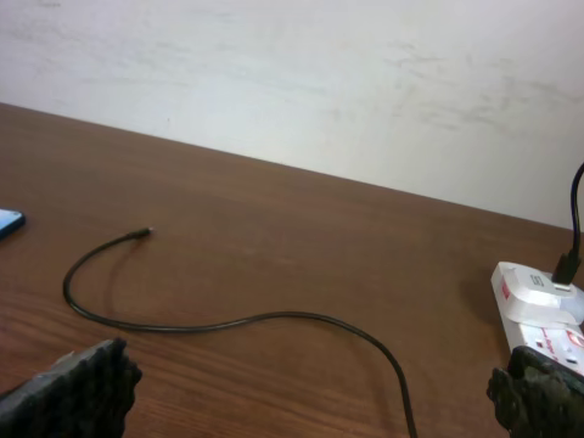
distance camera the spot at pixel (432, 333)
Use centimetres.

34.9

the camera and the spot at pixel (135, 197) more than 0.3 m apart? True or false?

true

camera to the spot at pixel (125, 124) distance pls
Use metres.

0.681

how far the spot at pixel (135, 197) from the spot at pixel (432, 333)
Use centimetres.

37.2

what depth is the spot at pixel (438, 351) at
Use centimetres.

33.3

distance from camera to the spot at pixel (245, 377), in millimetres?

289

